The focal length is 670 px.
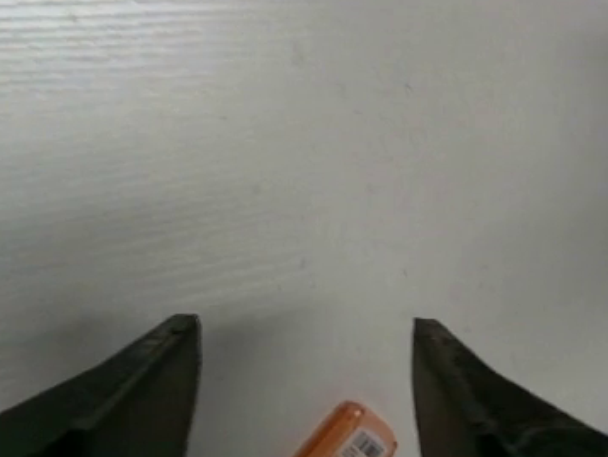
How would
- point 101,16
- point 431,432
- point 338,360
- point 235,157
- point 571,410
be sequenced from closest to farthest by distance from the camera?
point 431,432
point 101,16
point 235,157
point 338,360
point 571,410

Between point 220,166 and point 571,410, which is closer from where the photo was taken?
point 220,166

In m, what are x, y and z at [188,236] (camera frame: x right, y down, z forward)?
(-0.037, 0.003, 0.215)

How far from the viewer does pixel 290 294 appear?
0.756 feet

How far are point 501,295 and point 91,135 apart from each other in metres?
0.164

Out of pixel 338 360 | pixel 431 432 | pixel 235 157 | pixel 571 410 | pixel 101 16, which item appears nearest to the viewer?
pixel 431 432

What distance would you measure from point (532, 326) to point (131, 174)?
17.0cm

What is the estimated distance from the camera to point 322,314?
23.6 cm

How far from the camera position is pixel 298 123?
0.222 metres

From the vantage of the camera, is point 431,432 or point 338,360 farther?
point 338,360

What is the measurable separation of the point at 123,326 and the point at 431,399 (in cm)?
12.2

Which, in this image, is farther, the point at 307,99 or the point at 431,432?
the point at 307,99

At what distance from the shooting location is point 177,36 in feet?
0.672

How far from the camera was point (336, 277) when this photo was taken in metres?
0.236

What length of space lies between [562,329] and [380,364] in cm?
8.7

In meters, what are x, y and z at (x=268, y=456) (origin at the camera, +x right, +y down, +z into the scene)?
(-0.013, 0.081, 0.237)

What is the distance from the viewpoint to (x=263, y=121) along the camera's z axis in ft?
0.716

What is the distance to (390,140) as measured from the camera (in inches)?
9.28

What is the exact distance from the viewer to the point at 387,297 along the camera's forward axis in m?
0.245

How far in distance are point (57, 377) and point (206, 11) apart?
12.1cm

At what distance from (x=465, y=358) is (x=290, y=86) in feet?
0.430

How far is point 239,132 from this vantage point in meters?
0.216

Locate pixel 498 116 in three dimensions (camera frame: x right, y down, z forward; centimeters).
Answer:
(7.3, -4.2, 25.0)
